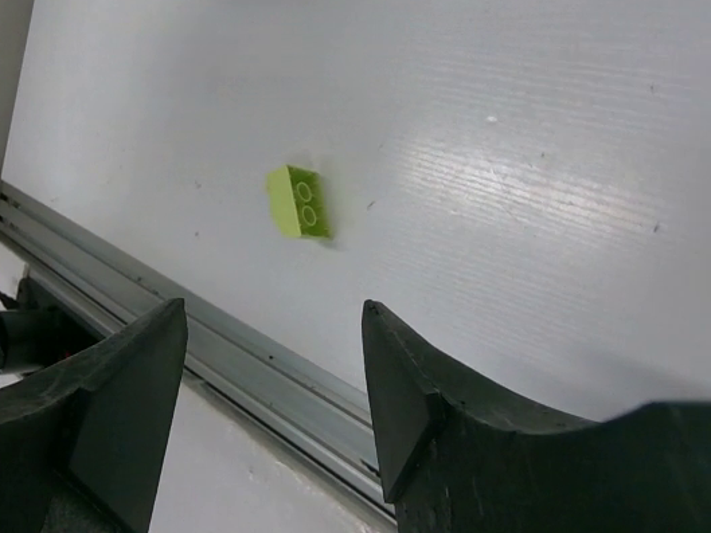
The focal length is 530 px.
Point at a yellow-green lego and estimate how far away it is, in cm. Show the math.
Location: (297, 204)
Endpoints: (289, 166), (304, 237)
Apparent span = √((304 - 289)² + (237 - 166)²) = 73 px
Actual span ≈ 4.5 cm
Depth = focal length × actual span / apparent span = 530 × 4.5 / 73 = 32.7 cm
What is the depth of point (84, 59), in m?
0.559
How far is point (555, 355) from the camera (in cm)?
25.0
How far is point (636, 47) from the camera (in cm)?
23.5
